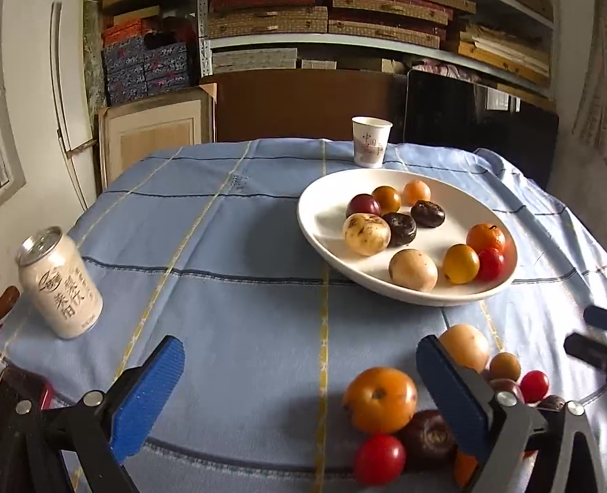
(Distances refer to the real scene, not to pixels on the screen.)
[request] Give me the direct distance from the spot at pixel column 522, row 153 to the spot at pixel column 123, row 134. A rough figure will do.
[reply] About 206 centimetres
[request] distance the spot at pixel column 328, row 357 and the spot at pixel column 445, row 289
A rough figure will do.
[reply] About 13 centimetres
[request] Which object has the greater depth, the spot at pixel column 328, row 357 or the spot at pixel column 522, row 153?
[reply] The spot at pixel column 522, row 153
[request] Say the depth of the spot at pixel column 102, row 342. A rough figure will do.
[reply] About 20 centimetres
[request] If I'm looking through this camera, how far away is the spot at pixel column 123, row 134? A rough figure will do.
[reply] About 114 centimetres
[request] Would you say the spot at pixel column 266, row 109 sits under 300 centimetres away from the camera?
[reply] Yes
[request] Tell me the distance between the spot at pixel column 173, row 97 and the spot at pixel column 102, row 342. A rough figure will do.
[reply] About 129 centimetres
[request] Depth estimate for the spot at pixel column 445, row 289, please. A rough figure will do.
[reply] About 24 centimetres
